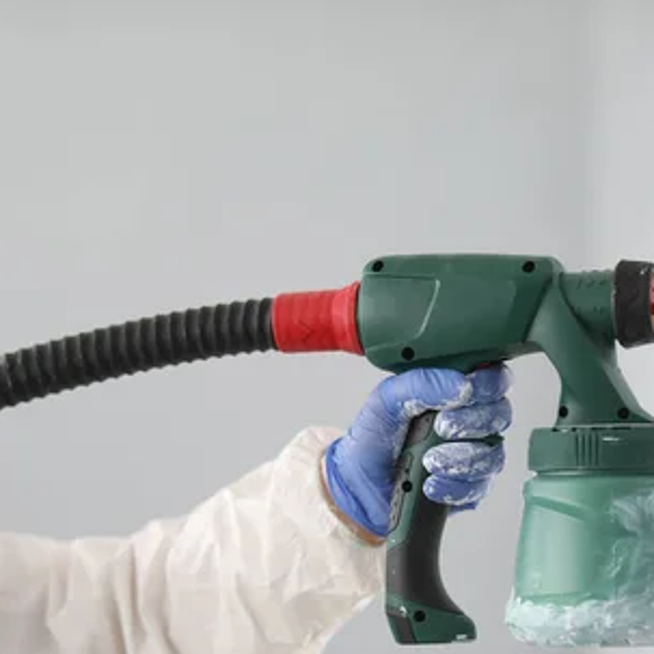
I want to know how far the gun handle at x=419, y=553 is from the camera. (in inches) ~46.3 inches
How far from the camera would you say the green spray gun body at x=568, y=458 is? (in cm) ~107.2 centimetres
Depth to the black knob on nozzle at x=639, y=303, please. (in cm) ~108.9 centimetres
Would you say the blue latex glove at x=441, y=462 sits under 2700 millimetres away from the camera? yes
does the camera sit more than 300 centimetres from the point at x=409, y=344 no
